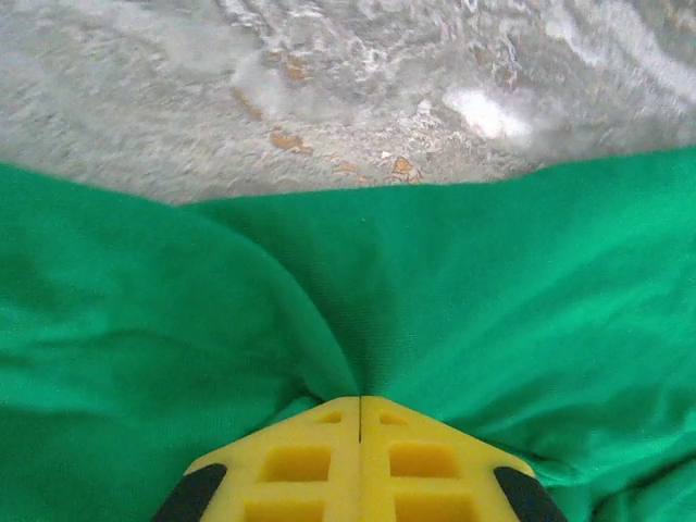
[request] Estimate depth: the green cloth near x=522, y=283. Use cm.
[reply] 12.4 cm
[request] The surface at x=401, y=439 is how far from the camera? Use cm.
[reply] 7.1 cm
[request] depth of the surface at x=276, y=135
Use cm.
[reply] 11.4 cm
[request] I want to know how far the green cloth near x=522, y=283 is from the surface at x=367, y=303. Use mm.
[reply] 47 mm
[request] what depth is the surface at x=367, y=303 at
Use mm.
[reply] 114 mm
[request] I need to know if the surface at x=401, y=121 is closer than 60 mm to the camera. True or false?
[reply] False
